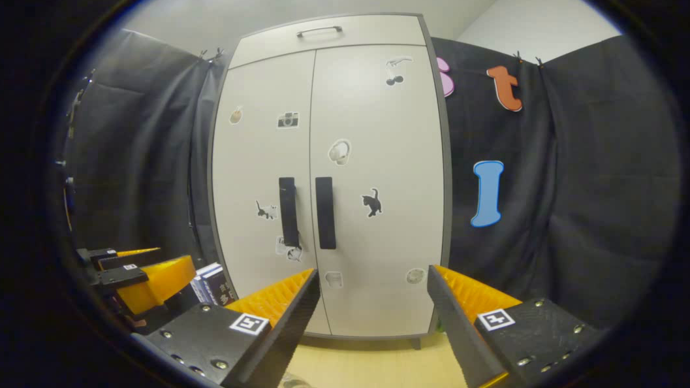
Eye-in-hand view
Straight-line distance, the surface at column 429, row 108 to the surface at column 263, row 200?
38.0 cm
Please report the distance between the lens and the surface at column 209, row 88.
66.4 cm
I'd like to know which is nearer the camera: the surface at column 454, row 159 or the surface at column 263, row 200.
The surface at column 263, row 200
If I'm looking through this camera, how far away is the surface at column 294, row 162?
38.2 cm
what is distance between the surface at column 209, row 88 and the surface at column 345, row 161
81.9 cm
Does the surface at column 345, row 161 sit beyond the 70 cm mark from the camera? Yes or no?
No
